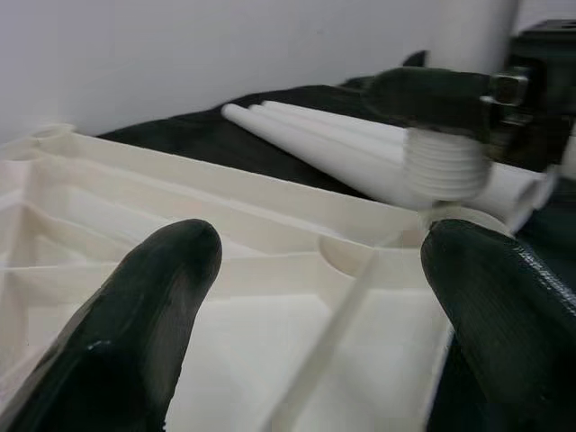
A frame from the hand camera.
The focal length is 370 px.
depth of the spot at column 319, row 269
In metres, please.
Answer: Its depth is about 0.217 m.
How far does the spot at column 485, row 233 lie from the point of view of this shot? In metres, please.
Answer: Roughly 0.081 m from the viewpoint.
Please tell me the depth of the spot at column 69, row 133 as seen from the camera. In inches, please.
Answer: Around 16.5 in.
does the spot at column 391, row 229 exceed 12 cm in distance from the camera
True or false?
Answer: True.
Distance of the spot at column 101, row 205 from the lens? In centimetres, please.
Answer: 32.7 cm from the camera.
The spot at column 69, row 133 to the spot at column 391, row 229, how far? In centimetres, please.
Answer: The distance is about 38.3 cm.
